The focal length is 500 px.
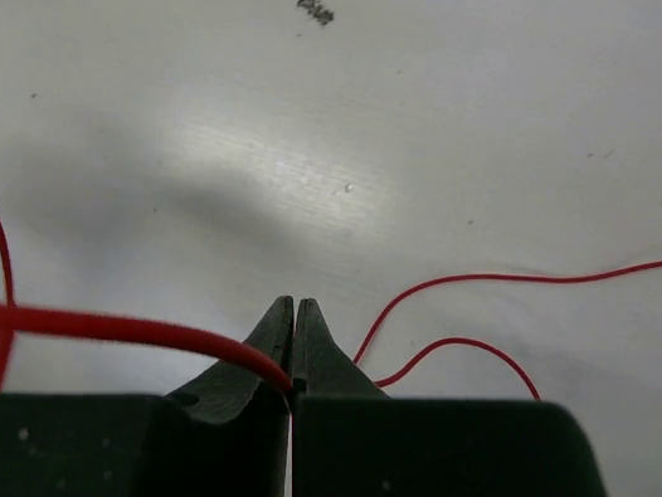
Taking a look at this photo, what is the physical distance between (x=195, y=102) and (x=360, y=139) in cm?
12.3

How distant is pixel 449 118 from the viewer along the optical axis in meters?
0.310

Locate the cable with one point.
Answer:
(92, 322)

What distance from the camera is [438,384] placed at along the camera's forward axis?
31.1cm

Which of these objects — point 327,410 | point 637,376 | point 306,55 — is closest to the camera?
point 327,410

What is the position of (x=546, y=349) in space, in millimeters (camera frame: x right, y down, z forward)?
(128, 60, 297)

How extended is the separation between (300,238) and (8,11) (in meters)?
0.306

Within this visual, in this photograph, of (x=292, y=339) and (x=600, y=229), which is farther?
(x=600, y=229)

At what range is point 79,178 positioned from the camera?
0.369 m

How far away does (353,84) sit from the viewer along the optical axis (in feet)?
1.060

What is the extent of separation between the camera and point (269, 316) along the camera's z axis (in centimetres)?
12.4

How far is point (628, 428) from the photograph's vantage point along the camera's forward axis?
0.287 meters

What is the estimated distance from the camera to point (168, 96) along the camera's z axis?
1.156 ft

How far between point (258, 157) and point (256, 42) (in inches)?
3.17

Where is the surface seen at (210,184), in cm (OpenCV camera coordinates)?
(-8.5, -4.5, 34.5)

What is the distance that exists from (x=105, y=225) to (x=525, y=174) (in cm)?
29.5

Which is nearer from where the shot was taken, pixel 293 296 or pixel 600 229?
pixel 600 229

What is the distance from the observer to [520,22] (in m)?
0.300
